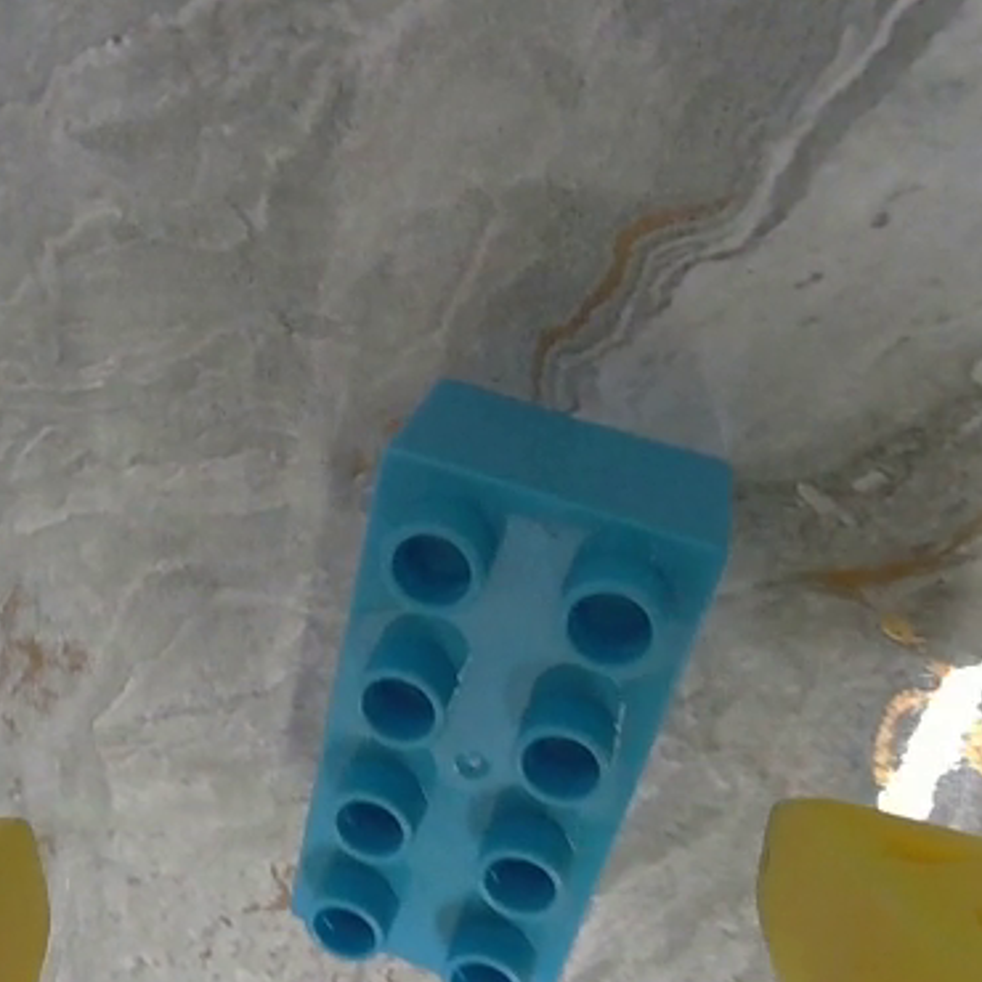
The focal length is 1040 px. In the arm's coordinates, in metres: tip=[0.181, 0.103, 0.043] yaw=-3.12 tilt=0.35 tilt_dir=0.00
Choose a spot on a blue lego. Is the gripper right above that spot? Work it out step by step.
Blue lego: pixel (542, 545)
Where the gripper would land: (445, 764)
Error right in the picture ~ 0.009 m
Error up in the picture ~ 0.027 m
Picture right, in the arm's axes = (cos(yaw), sin(yaw)) = (cos(-3.12), sin(-3.12)) = (-1.000, -0.022)
Picture up, in the arm's axes = (-sin(yaw), cos(yaw)) = (0.022, -1.000)
Move = error right * picture right + error up * picture up = 0.009 * (-1.000, -0.022) + 0.027 * (0.022, -1.000) = (-0.008, -0.027) m
Target = tip + move = (0.181, 0.103) + (-0.008, -0.027) = (0.173, 0.076) m
Distance to move = sqrt((-0.008)**2 + (-0.027)**2) = 0.028 m
Lined up (within 0.02 m)? 0.028 >= 0.02, so no
